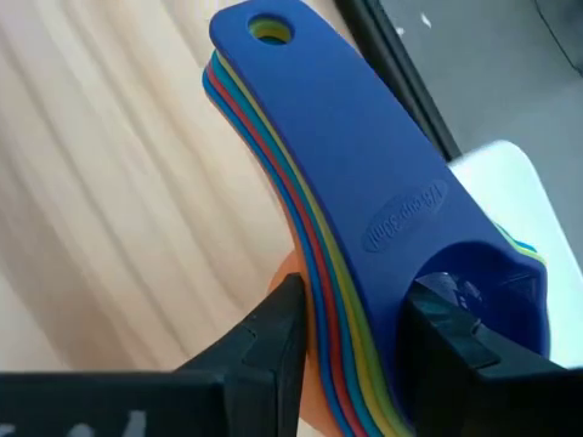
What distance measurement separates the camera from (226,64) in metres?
0.094

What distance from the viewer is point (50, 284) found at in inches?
7.88

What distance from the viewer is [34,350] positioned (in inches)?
7.56

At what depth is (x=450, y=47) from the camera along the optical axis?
1.762 m

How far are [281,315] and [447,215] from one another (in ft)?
0.154

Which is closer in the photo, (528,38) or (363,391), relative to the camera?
(363,391)

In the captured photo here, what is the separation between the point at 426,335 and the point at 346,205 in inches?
1.25

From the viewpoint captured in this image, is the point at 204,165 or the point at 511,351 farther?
the point at 204,165

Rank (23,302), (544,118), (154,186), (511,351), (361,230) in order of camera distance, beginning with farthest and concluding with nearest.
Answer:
(544,118) > (154,186) > (23,302) > (361,230) > (511,351)

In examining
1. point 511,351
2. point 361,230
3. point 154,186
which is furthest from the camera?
point 154,186

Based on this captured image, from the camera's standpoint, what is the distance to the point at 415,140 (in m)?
0.094

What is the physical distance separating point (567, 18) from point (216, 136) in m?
2.826

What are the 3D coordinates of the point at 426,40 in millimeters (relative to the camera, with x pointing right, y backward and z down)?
(601, -1707, -788)

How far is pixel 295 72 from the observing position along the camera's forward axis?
9.3cm

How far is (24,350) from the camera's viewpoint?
7.49 inches

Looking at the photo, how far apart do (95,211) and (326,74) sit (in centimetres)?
16.9

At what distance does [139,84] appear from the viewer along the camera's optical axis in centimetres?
23.9

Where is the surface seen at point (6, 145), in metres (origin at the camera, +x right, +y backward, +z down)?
(-0.144, -0.205, -0.037)

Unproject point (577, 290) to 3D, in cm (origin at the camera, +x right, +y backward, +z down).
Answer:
(18.7, -24.5, 4.7)

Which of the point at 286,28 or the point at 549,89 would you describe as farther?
the point at 549,89

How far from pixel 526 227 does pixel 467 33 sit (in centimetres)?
196.6

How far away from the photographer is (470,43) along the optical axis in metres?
1.838

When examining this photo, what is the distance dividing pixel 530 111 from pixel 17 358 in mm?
2277
